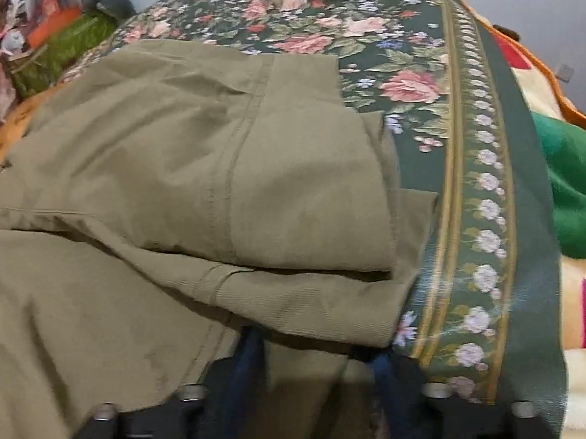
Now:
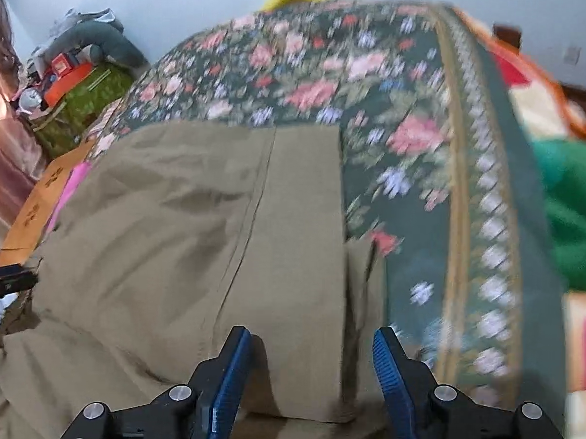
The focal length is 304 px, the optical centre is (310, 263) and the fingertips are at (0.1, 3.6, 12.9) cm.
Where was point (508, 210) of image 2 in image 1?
[505, 168]
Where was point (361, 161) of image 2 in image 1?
[353, 100]
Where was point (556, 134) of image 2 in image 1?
[552, 115]
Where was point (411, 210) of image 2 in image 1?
[406, 148]
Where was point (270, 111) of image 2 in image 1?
[260, 53]
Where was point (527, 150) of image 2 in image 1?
[525, 118]
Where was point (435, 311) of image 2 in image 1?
[426, 260]
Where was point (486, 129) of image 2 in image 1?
[484, 93]
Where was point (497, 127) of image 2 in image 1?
[495, 93]
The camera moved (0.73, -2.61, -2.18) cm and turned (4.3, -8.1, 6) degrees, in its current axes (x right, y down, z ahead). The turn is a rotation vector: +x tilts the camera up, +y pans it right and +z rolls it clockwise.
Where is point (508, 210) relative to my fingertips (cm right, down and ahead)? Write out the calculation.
Same point in image 1: (505, 168)
Lens distortion: too large to triangulate
Estimated depth ~ 14.5 cm
Right of the camera ~ 11.3 cm
Down from the camera ~ -3.0 cm
Offset = (right, down, depth) - fingertips = (11.3, -3.0, 14.5) - (0.1, 3.6, 12.9) = (11.2, -6.6, 1.6) cm
Would closing now pinch that exact spot? no
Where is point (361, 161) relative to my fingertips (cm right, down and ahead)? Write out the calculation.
Same point in image 1: (353, 100)
Lens distortion: too large to triangulate
Estimated depth ~ 22.2 cm
Right of the camera ~ 3.9 cm
Down from the camera ~ -7.8 cm
Offset = (right, down, depth) - fingertips = (3.9, -7.8, 22.2) - (0.1, 3.6, 12.9) = (3.8, -11.4, 9.3) cm
Would closing now pinch that exact spot? no
